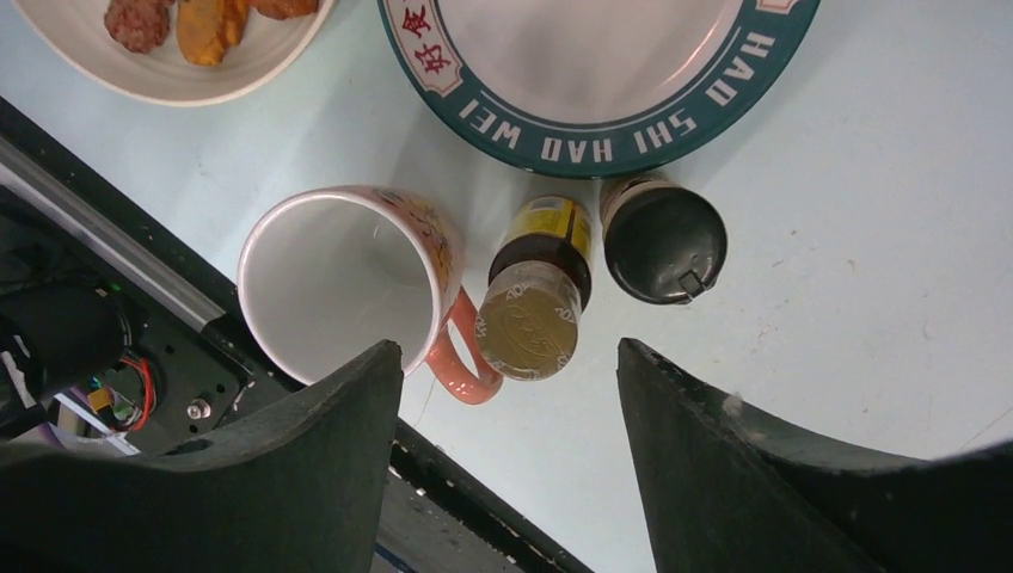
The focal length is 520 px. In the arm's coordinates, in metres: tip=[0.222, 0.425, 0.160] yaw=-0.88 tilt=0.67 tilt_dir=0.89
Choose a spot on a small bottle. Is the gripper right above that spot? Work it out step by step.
Small bottle: at (663, 226)
Going straight down, the gripper lands at: (508, 347)
Gap right in the image ≈ 0.047 m
Gap up in the image ≈ 0.031 m
Image right, in the arm's axes = (cos(yaw), sin(yaw)) = (cos(-0.88), sin(-0.88)) = (0.637, -0.771)
Image up, in the arm's axes = (-sin(yaw), cos(yaw)) = (0.771, 0.637)
Move = gap right × image right + gap up × image up = 0.047 × (0.637, -0.771) + 0.031 × (0.771, 0.637) = (0.054, -0.016) m
New position = tip + move = (0.222, 0.425) + (0.054, -0.016) = (0.276, 0.409) m
Distance to move = √(0.054² + (-0.016)²) = 0.056 m
Lined up (within 0.02 m)? 0.056 ≥ 0.02, so no
